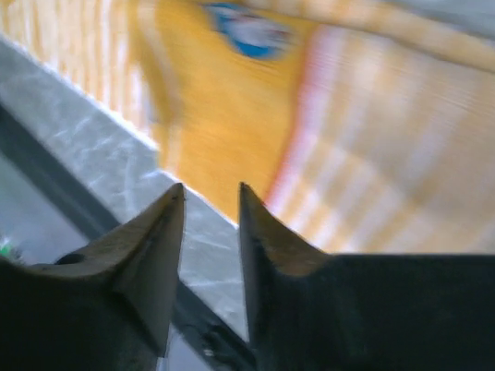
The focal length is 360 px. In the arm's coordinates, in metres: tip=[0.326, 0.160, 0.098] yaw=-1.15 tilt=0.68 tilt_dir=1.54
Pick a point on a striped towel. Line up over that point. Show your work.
Striped towel: at (402, 168)
Spot straight below the gripper: (297, 116)
Error right in the image ≈ 0.057 m
Error up in the image ≈ -0.017 m
Image right, in the arm's axes = (cos(yaw), sin(yaw)) = (cos(-1.15), sin(-1.15)) = (0.408, -0.913)
Image up, in the arm's axes = (-sin(yaw), cos(yaw)) = (0.913, 0.408)
Move = error right * image right + error up * image up = 0.057 * (0.408, -0.913) + (-0.017) * (0.913, 0.408) = (0.008, -0.059) m
Target = tip + move = (0.326, 0.160) + (0.008, -0.059) = (0.334, 0.101) m
Length of the move = sqrt(0.008^2 + (-0.059)^2) = 0.060 m
Lined up already (within 0.02 m)? 0.060 >= 0.02, so no
